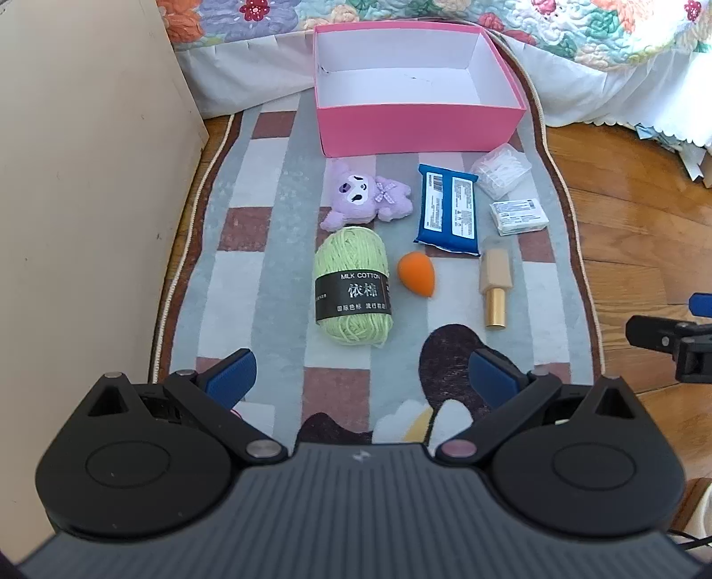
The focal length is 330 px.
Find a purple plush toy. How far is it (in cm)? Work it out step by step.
Position in the image: (359, 197)
Edges: (331, 195), (411, 211)
Span in pixels = √((411 − 331)² + (211 − 195)²) = 82 px
Actual span ≈ 10.1 cm
Depth = focal length × actual span / span in pixels = 330 × 10.1 / 82 = 40.6 cm
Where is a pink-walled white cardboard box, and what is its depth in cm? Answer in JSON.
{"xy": [401, 85], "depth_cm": 50.4}
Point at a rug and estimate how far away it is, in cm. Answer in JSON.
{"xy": [243, 284], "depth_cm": 38.5}
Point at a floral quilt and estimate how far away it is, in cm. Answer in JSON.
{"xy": [562, 29], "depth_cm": 33.3}
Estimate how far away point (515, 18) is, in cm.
36.1
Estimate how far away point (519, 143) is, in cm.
48.7
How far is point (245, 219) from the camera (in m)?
0.42
